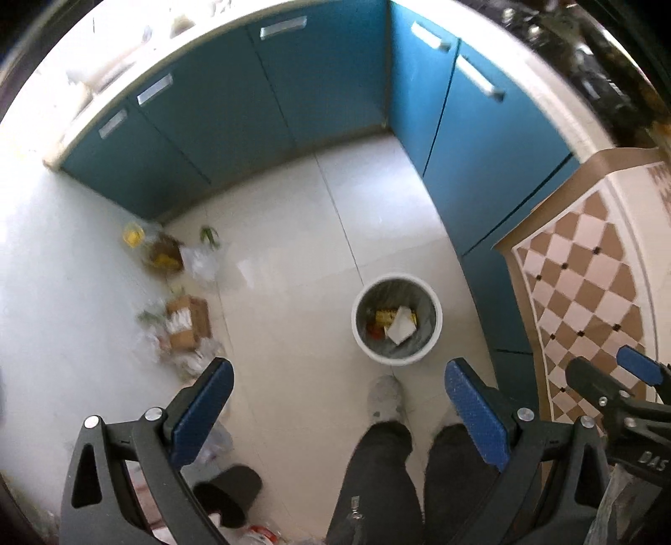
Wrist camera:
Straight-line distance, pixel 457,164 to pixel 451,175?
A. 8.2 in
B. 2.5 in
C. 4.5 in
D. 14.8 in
B. 2.5 in
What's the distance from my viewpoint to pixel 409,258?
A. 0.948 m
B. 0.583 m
A. 0.948 m
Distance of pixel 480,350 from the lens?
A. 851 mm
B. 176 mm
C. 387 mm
A. 851 mm
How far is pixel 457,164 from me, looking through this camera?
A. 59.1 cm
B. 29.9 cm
A. 59.1 cm
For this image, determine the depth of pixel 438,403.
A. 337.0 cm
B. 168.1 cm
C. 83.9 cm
C. 83.9 cm
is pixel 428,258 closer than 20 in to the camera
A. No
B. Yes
A. No
